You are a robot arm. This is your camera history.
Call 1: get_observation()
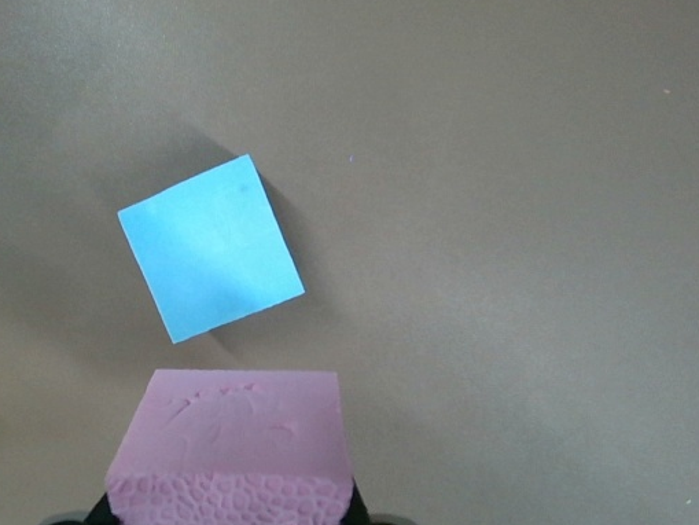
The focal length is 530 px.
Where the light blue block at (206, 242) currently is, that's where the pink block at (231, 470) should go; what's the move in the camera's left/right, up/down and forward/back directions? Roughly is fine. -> left 2 cm, then up 6 cm, then forward 10 cm
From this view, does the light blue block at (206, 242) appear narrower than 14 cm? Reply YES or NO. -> YES
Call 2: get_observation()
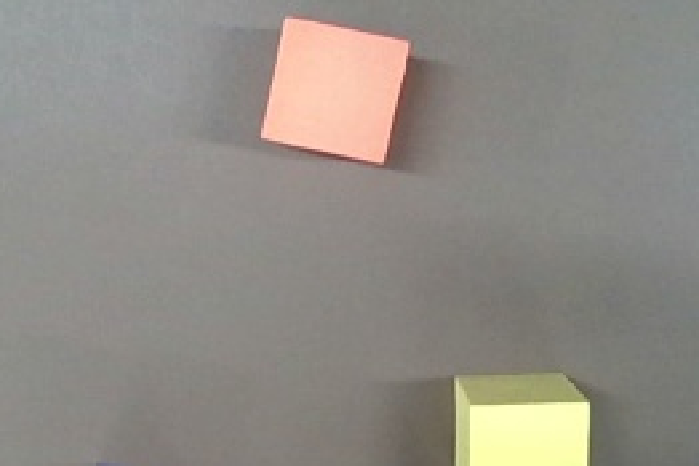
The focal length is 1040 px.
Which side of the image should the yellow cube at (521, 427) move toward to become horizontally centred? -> left
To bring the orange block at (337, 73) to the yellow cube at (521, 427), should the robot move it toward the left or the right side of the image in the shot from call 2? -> right
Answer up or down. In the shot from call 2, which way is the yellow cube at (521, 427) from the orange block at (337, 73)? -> down
